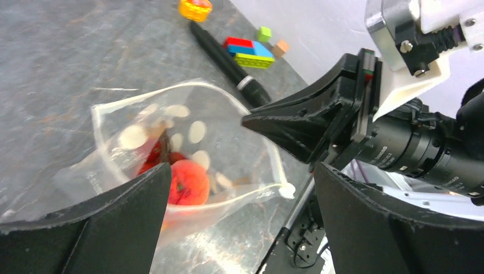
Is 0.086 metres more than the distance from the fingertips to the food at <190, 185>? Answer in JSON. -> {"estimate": false}
